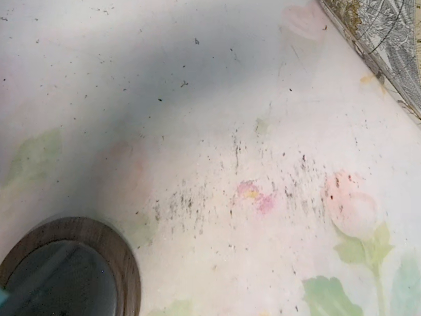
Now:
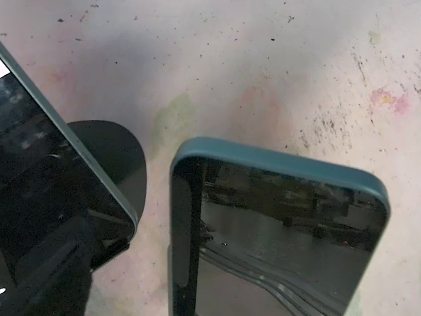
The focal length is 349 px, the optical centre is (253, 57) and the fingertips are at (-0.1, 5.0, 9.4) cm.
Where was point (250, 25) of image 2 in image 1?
[143, 79]
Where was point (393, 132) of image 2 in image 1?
[249, 231]
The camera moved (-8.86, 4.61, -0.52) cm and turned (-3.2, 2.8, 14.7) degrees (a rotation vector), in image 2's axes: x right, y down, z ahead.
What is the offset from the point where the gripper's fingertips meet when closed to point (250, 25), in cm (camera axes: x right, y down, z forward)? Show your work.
Match in image 1: (143, 79)
Lens distortion: small
With the camera's turn undone = (143, 79) rotated by (3.2, -2.8, -14.7) degrees = (131, 90)
Shift in x = 131 - 250 = -119 px
Pixels from centre = 131 - 253 = -122 px
Depth = (focal length * move right - pixels from centre * move ahead) / shift = (349 * (-8.86) - (-122) * (-0.52)) / (-119) = (-3092.14 - 63.44) / (-119) = -3155.58 / (-119) = 26.5 cm
Right of the camera = (x - centre x) * depth / focal length = (250 - 253) * 26.5 / 349 = -0.2 cm
Down from the camera = (y - centre y) * depth / focal length = (25 - 57) * 26.5 / 349 = -2.4 cm
Offset = (right, down, depth) - fingertips = (-0.2, -2.4, 26.5) - (-0.1, 5.0, 9.4) = (-0.1, -7.4, 17.1) cm
If I closed now, would that point be between the fingertips? no
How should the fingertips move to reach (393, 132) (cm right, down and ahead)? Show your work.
Match in image 1: (249, 231)
Lens distortion: small
With the camera's turn undone = (249, 231) rotated by (3.2, -2.8, -14.7) degrees = (273, 205)
Shift in x = 273 - 393 = -120 px
Pixels from centre = 273 - 253 = 20 px
Depth = (focal length * move right - pixels from centre * move ahead) / shift = (349 * (-8.86) - 20 * (-0.52)) / (-120) = (-3092.14 - (-10.4)) / (-120) = -3081.74 / (-120) = 25.7 cm
Right of the camera ≈ 10.3 cm
Down from the camera ≈ 5.2 cm
Offset = (right, down, depth) - fingertips = (10.3, 5.2, 25.7) - (-0.1, 5.0, 9.4) = (10.4, 0.2, 16.3) cm
If I closed now, would that point be between the fingertips? no
